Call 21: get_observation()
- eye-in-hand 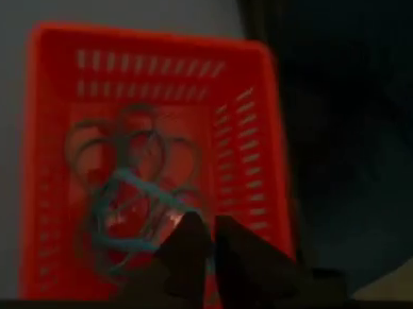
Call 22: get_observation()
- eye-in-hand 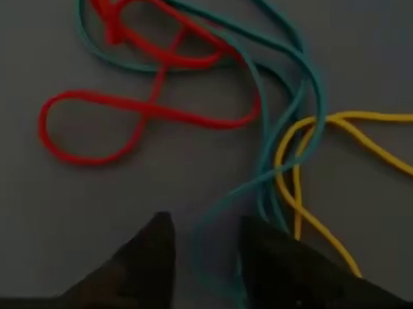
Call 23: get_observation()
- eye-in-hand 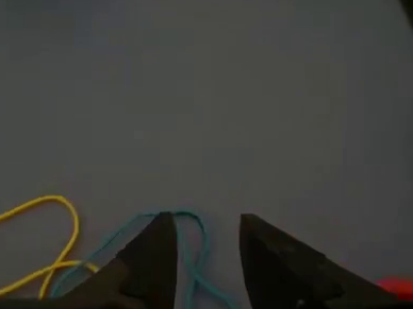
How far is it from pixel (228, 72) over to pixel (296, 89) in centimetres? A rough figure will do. ~5 centimetres
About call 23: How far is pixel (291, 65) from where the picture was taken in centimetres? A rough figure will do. 25 centimetres.
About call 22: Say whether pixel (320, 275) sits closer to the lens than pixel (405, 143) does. yes
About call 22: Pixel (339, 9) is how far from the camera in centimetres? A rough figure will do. Approximately 12 centimetres.
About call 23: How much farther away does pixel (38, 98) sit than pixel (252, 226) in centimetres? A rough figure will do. It's 11 centimetres deeper.
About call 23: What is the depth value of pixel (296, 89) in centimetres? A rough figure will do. Approximately 24 centimetres.
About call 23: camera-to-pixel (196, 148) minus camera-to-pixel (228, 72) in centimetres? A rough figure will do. Close to -3 centimetres.
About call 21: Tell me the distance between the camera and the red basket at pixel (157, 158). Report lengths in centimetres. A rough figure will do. It's 20 centimetres away.
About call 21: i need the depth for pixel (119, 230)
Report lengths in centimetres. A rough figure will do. I'd say 19 centimetres.
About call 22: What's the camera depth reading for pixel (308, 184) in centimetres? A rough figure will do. Somewhere near 12 centimetres.
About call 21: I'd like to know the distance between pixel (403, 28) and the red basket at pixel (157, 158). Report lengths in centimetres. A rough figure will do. 51 centimetres
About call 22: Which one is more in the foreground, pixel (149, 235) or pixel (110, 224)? It's pixel (149, 235).
